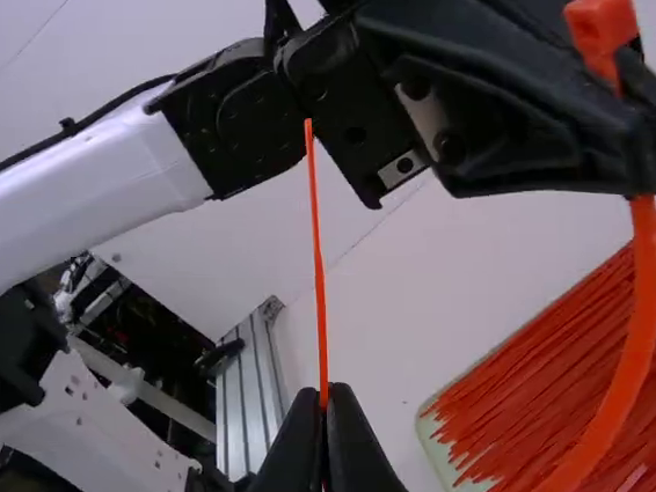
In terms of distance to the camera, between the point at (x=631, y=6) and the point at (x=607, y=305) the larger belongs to the point at (x=607, y=305).
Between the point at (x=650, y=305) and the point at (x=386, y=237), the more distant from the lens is the point at (x=386, y=237).
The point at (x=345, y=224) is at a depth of 859 millimetres.
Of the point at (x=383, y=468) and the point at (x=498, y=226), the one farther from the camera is the point at (x=498, y=226).
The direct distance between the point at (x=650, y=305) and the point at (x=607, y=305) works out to 440 millimetres.
